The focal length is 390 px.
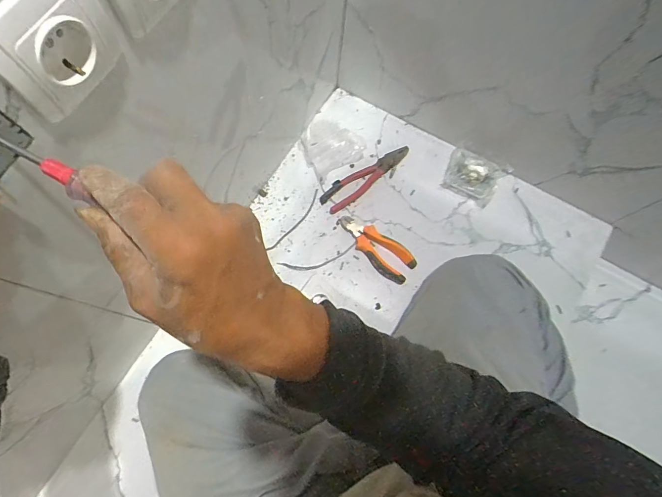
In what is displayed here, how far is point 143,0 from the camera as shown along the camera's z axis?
0.916 ft

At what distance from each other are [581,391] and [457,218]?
1.441ft

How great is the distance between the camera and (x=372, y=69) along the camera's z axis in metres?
0.74

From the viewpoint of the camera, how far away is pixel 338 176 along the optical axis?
0.75m

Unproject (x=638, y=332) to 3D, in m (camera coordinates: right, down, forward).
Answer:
(0.605, 0.166, 0.819)

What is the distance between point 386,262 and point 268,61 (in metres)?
0.38

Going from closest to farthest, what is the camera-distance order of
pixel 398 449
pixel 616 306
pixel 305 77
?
1. pixel 398 449
2. pixel 305 77
3. pixel 616 306

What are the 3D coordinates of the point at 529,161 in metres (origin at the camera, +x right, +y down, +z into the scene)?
(0.375, -0.165, 0.774)

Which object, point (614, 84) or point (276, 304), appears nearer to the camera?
point (276, 304)

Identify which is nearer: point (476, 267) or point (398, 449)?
point (398, 449)

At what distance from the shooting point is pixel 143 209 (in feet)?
0.62

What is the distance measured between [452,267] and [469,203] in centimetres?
22.7

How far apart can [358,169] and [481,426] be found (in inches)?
21.83

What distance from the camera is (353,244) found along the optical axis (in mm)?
717

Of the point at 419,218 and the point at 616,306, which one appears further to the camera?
the point at 616,306

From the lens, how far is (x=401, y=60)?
693mm

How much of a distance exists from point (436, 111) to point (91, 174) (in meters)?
0.66

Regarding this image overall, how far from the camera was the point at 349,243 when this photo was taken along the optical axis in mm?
719

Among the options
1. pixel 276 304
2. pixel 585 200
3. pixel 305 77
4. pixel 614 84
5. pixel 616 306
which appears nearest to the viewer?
pixel 276 304

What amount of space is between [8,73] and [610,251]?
0.98 m

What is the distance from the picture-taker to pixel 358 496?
1.300ft

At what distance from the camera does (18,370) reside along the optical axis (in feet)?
1.81

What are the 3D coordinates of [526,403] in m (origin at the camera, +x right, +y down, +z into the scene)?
(0.152, 0.121, 0.317)
